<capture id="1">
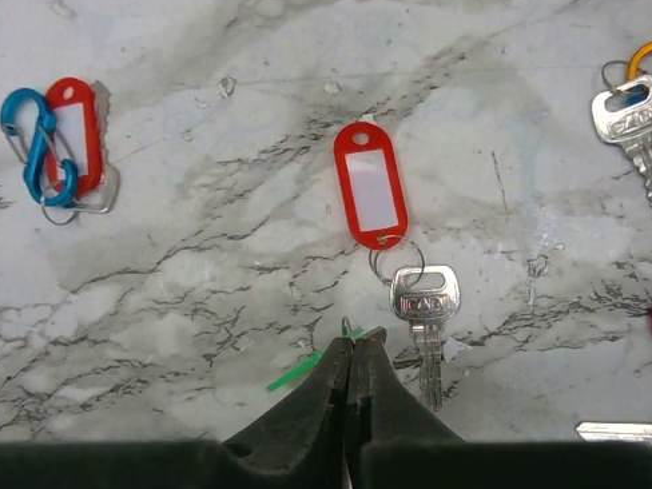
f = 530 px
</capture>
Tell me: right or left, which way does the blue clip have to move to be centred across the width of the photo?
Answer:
right
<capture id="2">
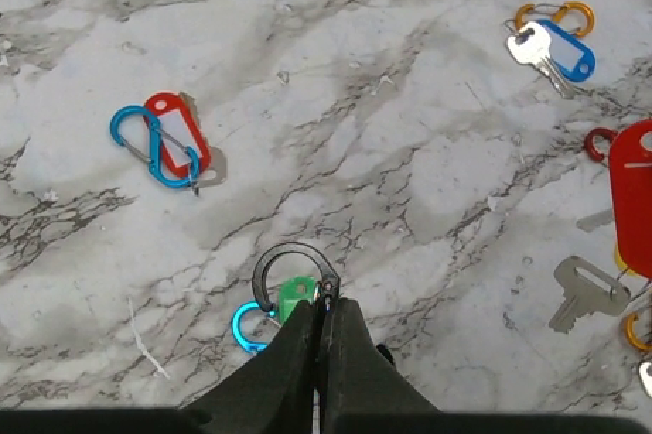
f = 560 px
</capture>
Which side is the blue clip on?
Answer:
left
